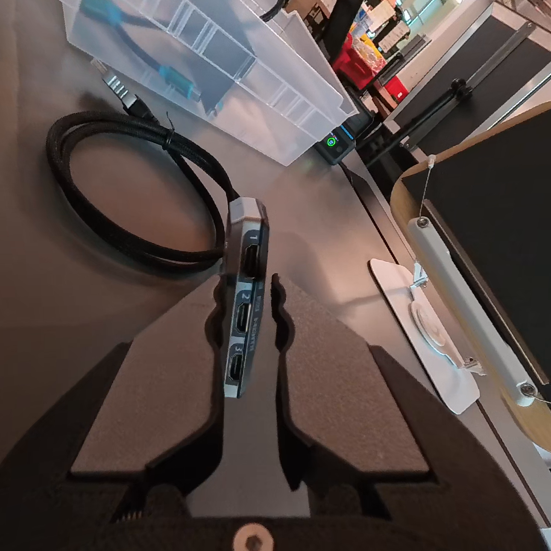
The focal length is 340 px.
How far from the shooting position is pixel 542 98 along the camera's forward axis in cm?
552.1

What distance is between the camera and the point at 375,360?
0.090 m

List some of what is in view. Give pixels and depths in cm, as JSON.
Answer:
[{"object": "slim grey three-port switch", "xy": [242, 298], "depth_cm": 14.9}]

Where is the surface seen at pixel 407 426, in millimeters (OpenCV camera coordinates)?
(28, 32, 72)

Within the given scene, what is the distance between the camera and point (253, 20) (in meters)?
0.294

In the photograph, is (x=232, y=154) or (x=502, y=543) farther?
(x=232, y=154)

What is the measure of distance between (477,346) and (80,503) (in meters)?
0.387

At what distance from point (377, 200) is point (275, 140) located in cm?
38.8

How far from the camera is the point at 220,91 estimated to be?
346mm

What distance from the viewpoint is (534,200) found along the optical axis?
0.390m

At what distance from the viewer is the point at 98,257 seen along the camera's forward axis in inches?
7.28

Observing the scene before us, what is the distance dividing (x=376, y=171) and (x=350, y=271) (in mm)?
1454

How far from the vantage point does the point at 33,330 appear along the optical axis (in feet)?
0.460

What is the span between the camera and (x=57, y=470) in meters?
0.057

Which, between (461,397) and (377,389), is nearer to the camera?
(377,389)

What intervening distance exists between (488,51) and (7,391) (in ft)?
3.457

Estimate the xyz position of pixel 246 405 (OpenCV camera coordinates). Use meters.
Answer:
(-0.018, 0.079, 0.199)

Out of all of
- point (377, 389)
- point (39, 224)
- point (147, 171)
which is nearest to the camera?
point (377, 389)
